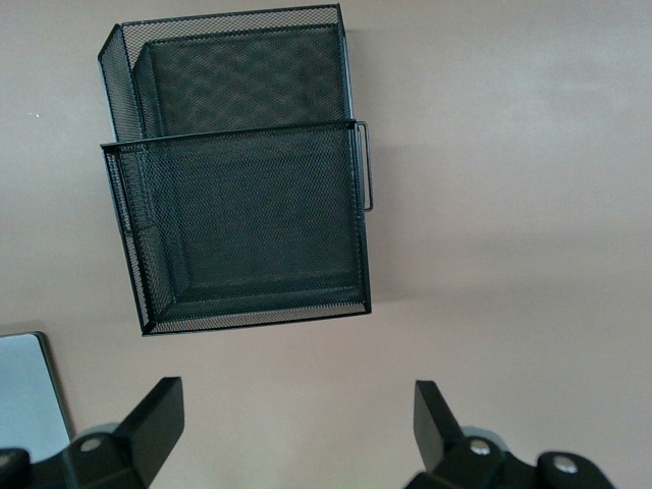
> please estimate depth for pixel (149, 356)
About 58.4cm
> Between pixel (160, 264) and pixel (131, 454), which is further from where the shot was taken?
Pixel (160, 264)
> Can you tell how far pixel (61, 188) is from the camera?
About 52.8cm
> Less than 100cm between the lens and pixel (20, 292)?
Yes
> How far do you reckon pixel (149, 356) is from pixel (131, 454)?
About 52.7cm
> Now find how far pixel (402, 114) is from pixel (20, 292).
About 59.0cm
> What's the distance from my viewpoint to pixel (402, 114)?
About 51.9cm
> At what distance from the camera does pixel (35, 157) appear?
About 51.9cm
